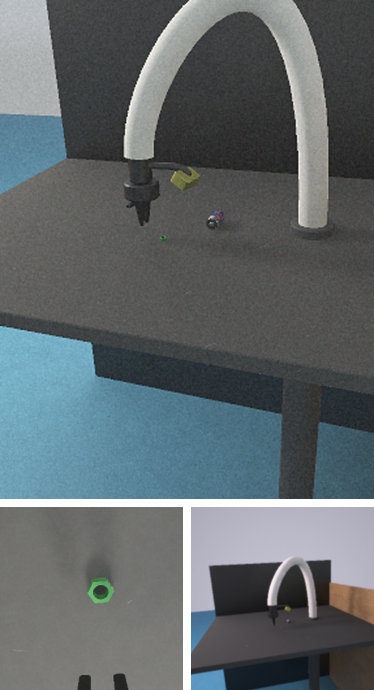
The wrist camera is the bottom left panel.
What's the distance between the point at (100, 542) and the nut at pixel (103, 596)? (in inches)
It's about 1.2 in.
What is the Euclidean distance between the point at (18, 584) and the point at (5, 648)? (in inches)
My estimate is 1.9 in.
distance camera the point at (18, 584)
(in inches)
Looks like 5.2 in.
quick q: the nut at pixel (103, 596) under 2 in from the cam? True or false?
false
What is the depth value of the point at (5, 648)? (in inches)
Somewhere near 5.9 in.
